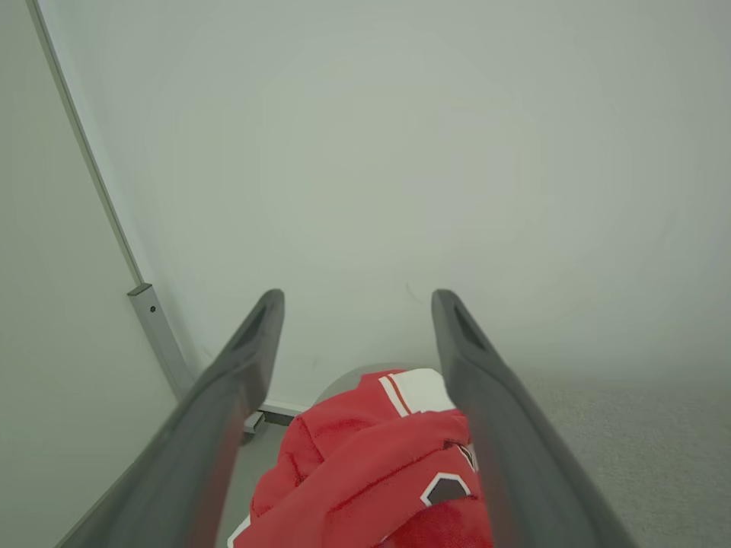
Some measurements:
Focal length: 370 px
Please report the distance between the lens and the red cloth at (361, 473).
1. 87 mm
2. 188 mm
2. 188 mm
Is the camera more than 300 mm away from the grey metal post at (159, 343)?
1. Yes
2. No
1. Yes
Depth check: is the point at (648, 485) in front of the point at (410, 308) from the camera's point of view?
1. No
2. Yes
2. Yes
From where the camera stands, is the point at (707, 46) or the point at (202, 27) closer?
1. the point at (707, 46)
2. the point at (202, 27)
1. the point at (707, 46)
